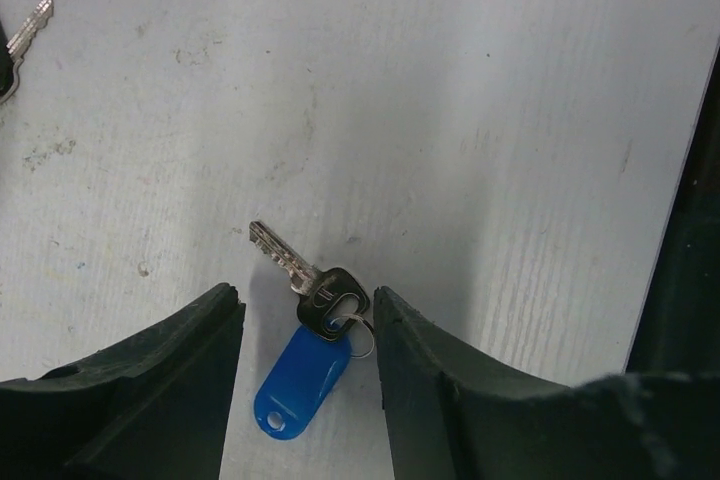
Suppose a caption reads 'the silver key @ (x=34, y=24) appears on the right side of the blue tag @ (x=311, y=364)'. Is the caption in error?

yes

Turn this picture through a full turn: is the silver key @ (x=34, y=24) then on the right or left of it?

left

